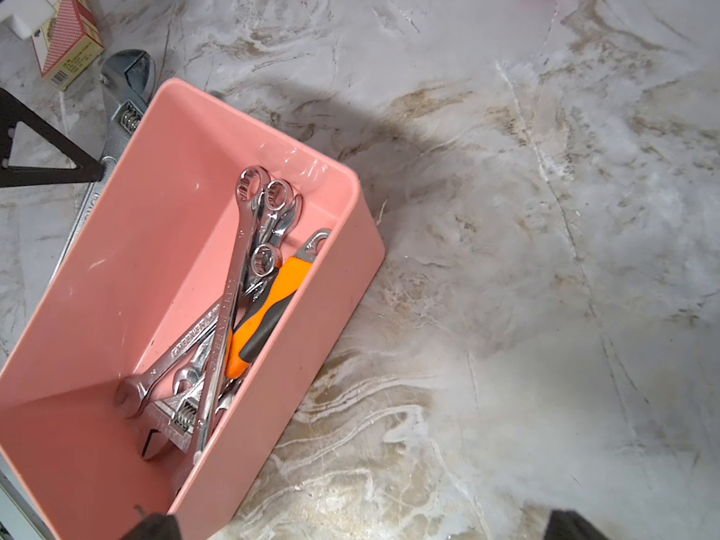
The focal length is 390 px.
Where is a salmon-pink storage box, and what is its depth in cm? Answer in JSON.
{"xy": [139, 277], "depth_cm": 28.0}
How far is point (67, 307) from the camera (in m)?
0.25
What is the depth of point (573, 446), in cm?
20.7
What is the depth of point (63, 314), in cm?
25.1
